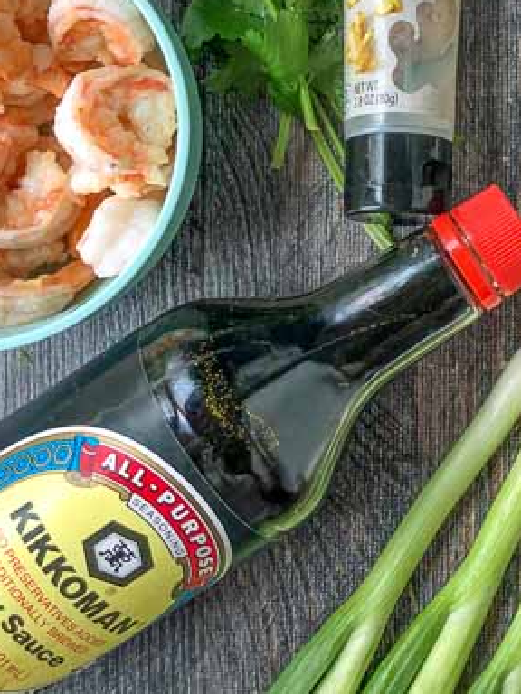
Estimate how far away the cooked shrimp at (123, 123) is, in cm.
42.8
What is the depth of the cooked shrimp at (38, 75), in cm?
44.3
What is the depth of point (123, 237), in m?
0.429
